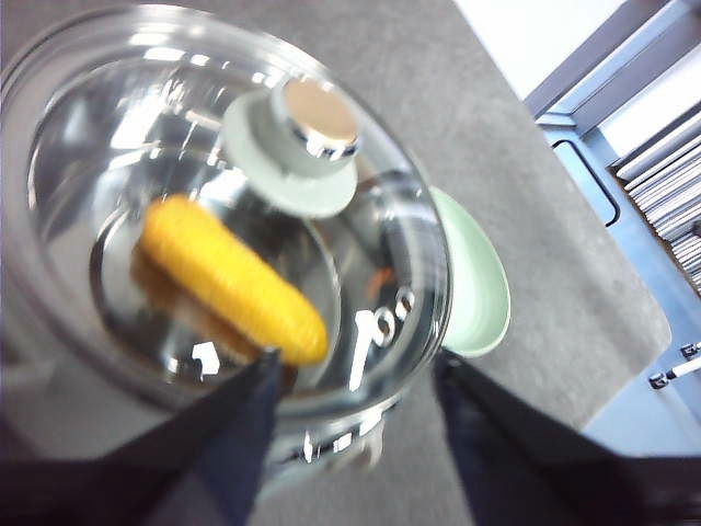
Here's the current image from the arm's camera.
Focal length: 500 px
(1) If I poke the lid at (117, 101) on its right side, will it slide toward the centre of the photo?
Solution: no
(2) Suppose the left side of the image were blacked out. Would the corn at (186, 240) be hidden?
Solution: yes
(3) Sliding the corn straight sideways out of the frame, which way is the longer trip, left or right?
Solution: right
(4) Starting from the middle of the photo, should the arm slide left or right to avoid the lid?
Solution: right
